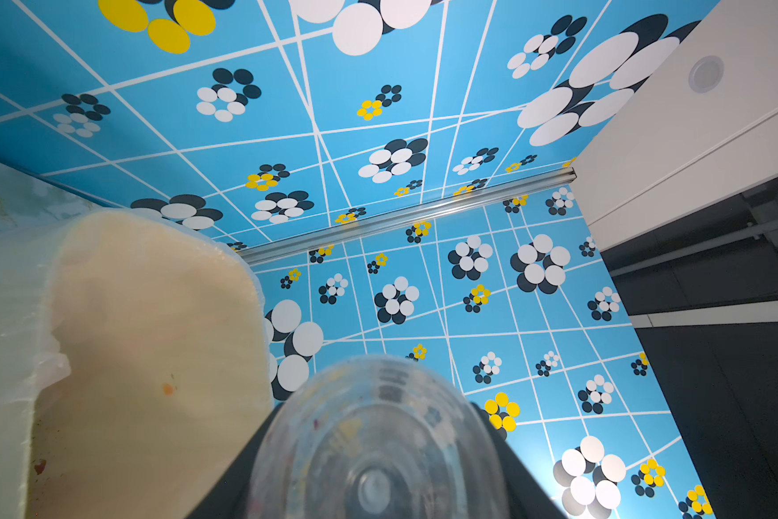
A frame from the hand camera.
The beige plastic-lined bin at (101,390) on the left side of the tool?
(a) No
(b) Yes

b

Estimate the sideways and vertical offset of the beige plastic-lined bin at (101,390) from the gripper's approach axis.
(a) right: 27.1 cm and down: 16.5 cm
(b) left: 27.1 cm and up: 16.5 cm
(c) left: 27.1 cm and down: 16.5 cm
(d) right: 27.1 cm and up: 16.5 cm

c

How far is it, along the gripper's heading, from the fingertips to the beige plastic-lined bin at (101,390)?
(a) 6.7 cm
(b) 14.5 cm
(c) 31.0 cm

b

